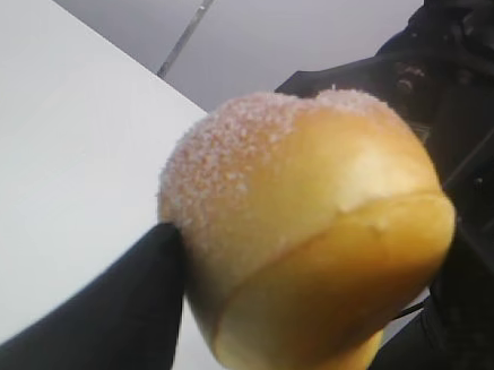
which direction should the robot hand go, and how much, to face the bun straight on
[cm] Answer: Left by 0.2cm; up by 2.4cm.
